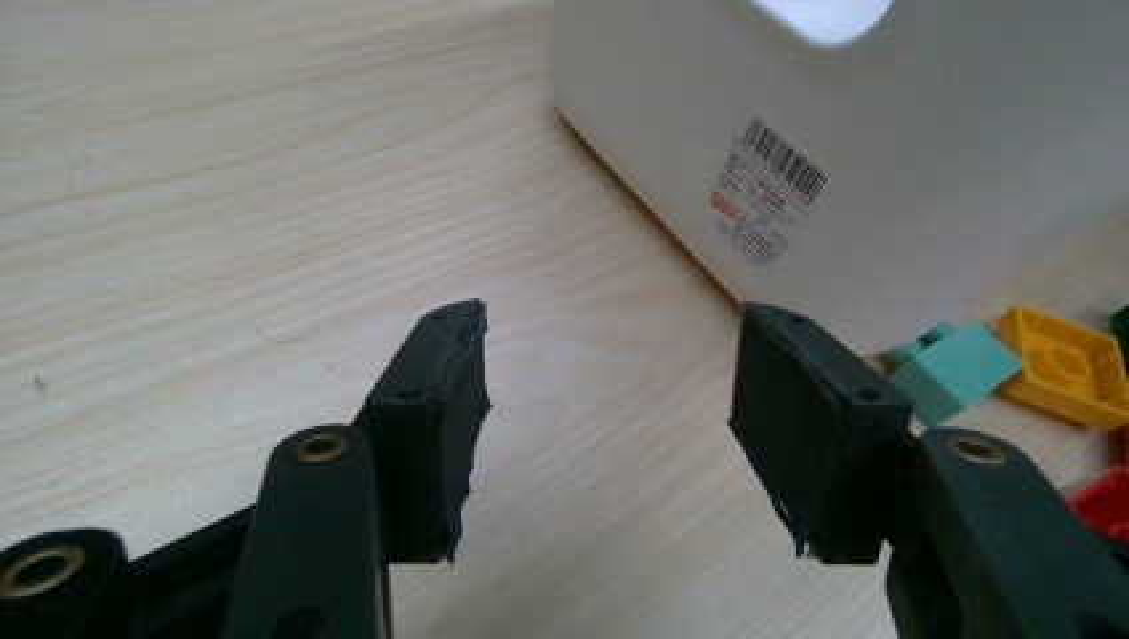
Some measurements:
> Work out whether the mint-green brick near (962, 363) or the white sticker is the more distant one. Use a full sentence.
Measured from the camera, the farther of the mint-green brick near (962, 363) and the white sticker is the mint-green brick.
